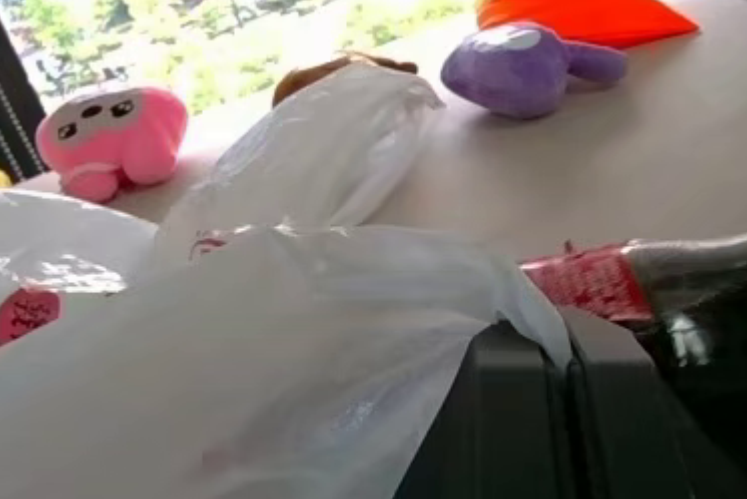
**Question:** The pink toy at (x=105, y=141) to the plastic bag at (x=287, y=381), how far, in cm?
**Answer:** 53.5

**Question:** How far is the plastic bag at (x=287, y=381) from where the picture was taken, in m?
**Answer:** 0.113

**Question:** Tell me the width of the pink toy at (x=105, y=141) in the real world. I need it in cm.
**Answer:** 10.7

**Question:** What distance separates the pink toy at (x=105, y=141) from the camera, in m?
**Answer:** 0.579

